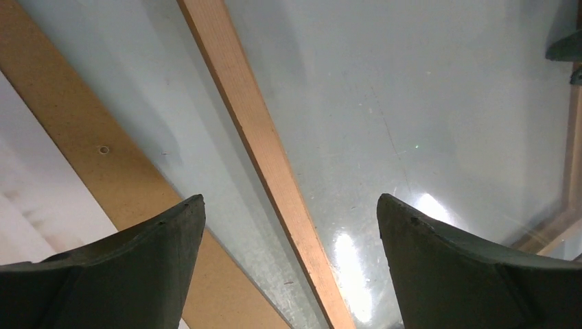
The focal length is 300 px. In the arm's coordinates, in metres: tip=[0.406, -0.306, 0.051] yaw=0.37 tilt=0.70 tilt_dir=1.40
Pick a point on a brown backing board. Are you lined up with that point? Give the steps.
Brown backing board: at (204, 13)
Going straight down, the gripper lands at: (270, 184)
Offset right in the image ~ -0.031 m
Offset up in the image ~ 0.089 m
Image right, in the arm's axes = (cos(yaw), sin(yaw)) = (cos(0.37), sin(0.37)) = (0.932, 0.362)
Image up, in the arm's axes = (-sin(yaw), cos(yaw)) = (-0.362, 0.932)
Move = offset right * image right + offset up * image up = -0.031 * (0.932, 0.362) + 0.089 * (-0.362, 0.932) = (-0.061, 0.072) m
Goal = tip + move = (0.406, -0.306) + (-0.061, 0.072) = (0.345, -0.234) m
Length of the move = sqrt((-0.061)**2 + 0.072**2) = 0.094 m
Lined up (within 0.02 m)? 0.094 >= 0.02, so no
